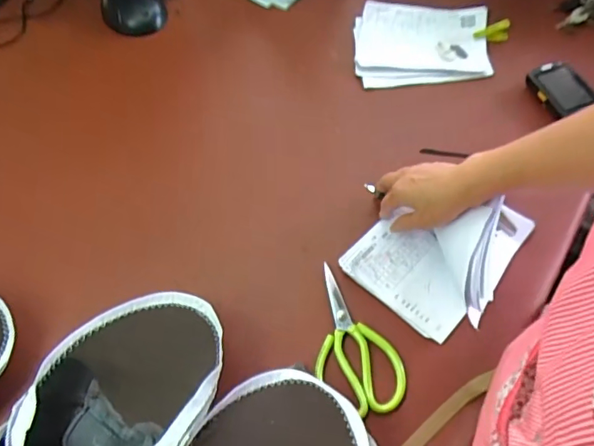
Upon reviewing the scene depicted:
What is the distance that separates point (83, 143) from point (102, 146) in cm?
3.5

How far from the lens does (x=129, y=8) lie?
3.239 feet

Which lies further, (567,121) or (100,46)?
(100,46)

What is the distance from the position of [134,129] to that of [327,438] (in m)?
0.579

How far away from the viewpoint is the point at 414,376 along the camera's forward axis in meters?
0.588

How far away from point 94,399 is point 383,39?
75.8 centimetres

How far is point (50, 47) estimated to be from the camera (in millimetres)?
885

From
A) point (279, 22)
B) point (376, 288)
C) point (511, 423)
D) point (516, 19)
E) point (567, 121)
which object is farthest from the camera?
point (279, 22)

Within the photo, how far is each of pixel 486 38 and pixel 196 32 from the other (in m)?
0.534

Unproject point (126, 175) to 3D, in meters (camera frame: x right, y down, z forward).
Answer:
(-0.300, -0.083, 0.877)

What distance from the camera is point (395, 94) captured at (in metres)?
0.837

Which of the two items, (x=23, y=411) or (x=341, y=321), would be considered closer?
(x=23, y=411)

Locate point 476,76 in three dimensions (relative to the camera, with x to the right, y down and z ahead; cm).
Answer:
(29.9, -24.5, 83.2)

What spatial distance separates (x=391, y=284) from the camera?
64.0cm

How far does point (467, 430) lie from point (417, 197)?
262mm

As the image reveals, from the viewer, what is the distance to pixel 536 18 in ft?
2.885

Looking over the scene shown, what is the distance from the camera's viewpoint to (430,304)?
62.2 centimetres

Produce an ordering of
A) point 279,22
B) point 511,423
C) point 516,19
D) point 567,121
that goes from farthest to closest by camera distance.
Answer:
point 279,22 → point 516,19 → point 567,121 → point 511,423

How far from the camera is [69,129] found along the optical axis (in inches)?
33.72

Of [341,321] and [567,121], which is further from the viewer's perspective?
[341,321]

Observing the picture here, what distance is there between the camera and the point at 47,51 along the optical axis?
0.875 metres

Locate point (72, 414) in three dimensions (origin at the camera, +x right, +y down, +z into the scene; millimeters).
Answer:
(-240, 204, 532)

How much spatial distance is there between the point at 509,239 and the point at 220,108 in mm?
467
